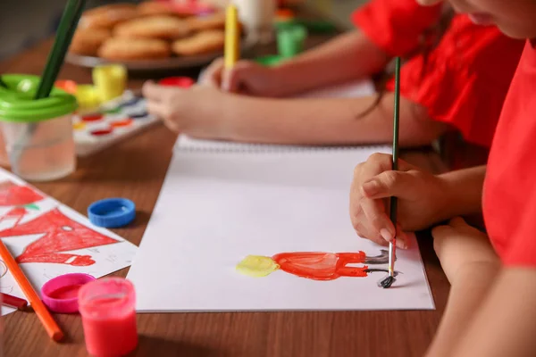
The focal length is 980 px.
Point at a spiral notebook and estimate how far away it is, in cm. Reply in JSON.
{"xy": [264, 236], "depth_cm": 81.4}
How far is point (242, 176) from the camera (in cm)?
92.1
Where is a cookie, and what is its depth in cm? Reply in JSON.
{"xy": [153, 28], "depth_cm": 123.2}
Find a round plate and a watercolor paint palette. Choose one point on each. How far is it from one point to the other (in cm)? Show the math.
Round plate: pixel (151, 62), depth ≈ 118.1 cm
Watercolor paint palette: pixel (110, 123), depth ≈ 105.0 cm
Offset in the image plane ≈ 8.6 cm
Depth offset = 118.1 − 105.0 = 13.1 cm
Straight-line distance = √(offset in the image plane² + depth offset²) = √(8.6² + 13.1²) = 15.7 cm
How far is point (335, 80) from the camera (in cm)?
115.2
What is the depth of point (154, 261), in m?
0.778
